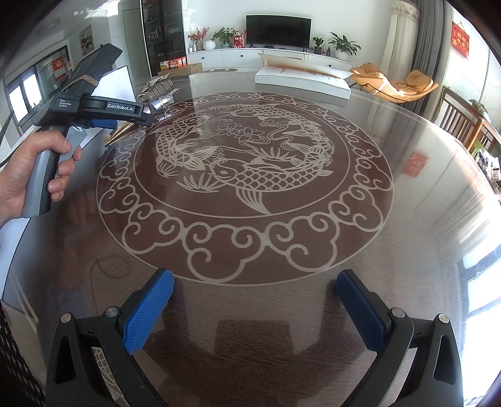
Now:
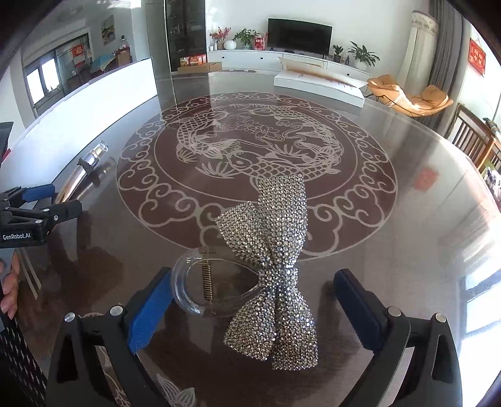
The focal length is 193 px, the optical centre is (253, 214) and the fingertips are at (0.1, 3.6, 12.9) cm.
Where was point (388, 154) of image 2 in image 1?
[381, 146]
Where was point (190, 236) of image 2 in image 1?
[177, 262]
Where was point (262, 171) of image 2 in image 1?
[249, 180]
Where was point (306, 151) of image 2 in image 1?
[295, 152]
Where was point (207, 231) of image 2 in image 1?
[194, 255]
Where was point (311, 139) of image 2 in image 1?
[299, 138]
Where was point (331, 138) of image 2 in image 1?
[320, 136]
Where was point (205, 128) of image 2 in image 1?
[185, 137]
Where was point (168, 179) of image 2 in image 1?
[149, 198]
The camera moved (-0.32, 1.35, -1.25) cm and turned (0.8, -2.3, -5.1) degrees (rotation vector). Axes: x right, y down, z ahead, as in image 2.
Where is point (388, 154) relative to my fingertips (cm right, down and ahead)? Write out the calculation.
In image 1: (381, 146)
Lens distortion: too large to triangulate
Estimated depth: about 21.6 cm
Right of the camera: about 19.3 cm
Down from the camera: about -8.6 cm
Offset = (right, down, depth) - fingertips = (19.3, -8.6, 21.6) - (0.1, 3.6, 12.9) = (19.2, -12.2, 8.7) cm
Between the fingers? no
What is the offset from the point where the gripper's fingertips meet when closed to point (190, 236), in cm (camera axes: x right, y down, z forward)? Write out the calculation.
In image 1: (177, 262)
Lens distortion: small
With the camera's turn undone = (177, 262) rotated by (-0.8, 2.3, 5.1) degrees = (182, 258)
Shift in y = 258 - 236 = 22 px
Pixels from centre = 258 - 214 = 44 px
Depth = (focal length * move down - pixels from centre * move ahead) / shift = (193 * 1.35 - 44 * (-1.25)) / 22 = (260.55 - (-55)) / 22 = 315.55 / 22 = 14.3 cm
Right of the camera: about -4.9 cm
Down from the camera: about 1.7 cm
Offset = (right, down, depth) - fingertips = (-4.9, 1.7, 14.3) - (0.1, 3.6, 12.9) = (-5.0, -1.9, 1.4) cm
Between the fingers? no
